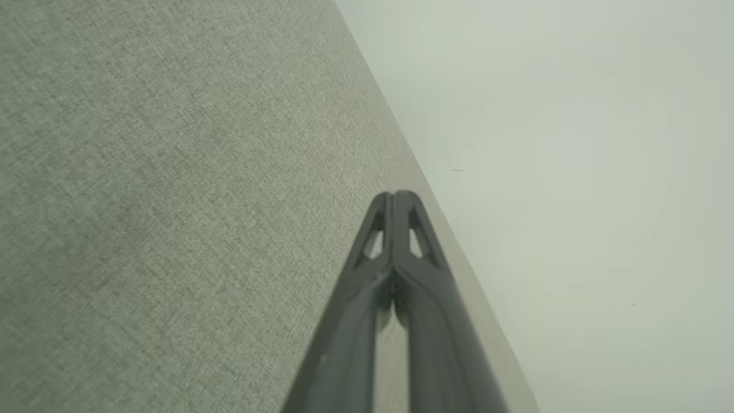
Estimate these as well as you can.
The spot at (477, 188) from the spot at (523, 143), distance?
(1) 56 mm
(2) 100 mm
2
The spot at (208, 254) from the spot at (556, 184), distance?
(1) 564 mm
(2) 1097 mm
1
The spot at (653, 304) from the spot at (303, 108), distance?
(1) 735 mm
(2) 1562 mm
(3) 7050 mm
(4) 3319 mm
1
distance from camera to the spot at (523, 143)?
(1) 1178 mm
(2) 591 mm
2
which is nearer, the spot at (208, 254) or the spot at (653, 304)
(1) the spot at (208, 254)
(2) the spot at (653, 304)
1
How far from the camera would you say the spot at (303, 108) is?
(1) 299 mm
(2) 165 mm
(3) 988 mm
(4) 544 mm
1
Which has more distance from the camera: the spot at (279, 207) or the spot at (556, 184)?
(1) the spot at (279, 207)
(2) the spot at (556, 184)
2
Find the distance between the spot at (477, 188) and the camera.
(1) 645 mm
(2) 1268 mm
1
